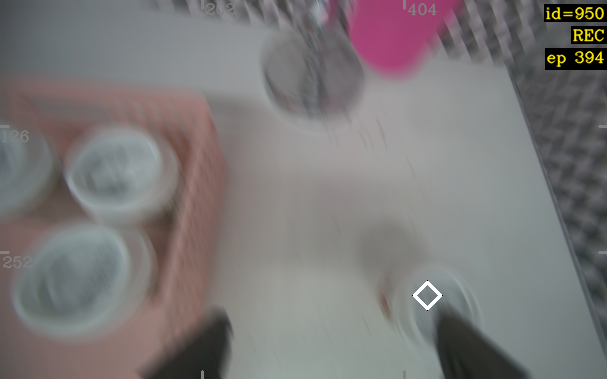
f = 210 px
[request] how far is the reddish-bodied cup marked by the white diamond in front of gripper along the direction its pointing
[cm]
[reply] Around 6.6 centimeters.
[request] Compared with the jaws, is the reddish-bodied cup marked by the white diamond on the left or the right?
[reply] Right.
